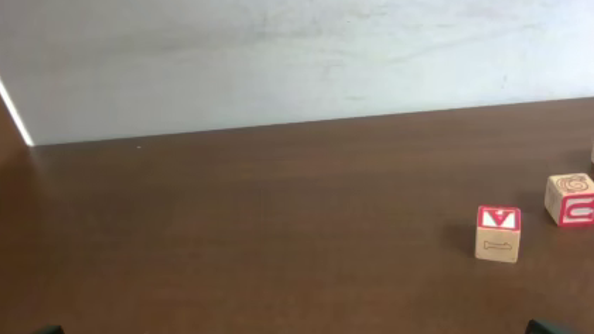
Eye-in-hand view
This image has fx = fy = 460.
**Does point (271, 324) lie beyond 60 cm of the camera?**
no

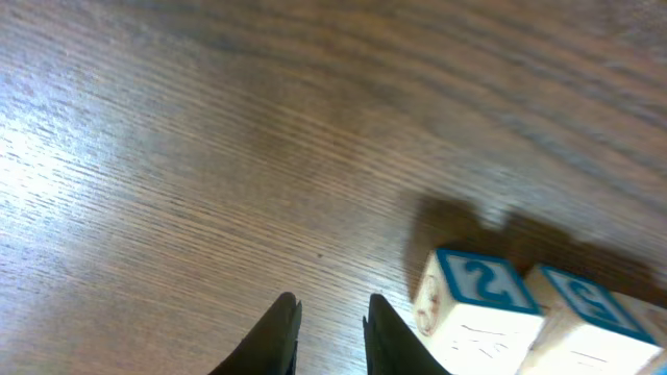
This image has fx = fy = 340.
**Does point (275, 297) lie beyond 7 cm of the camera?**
yes

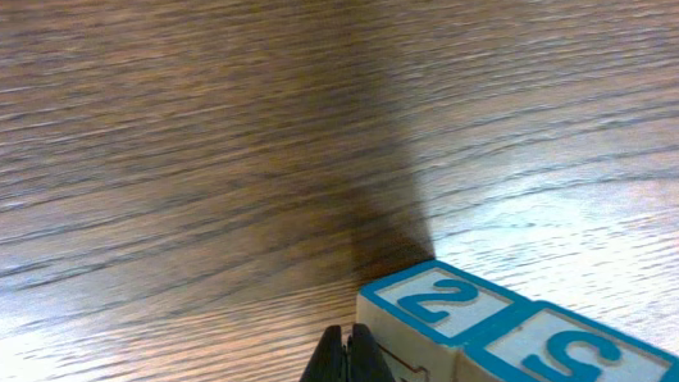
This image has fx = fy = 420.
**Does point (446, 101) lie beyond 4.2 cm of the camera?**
yes

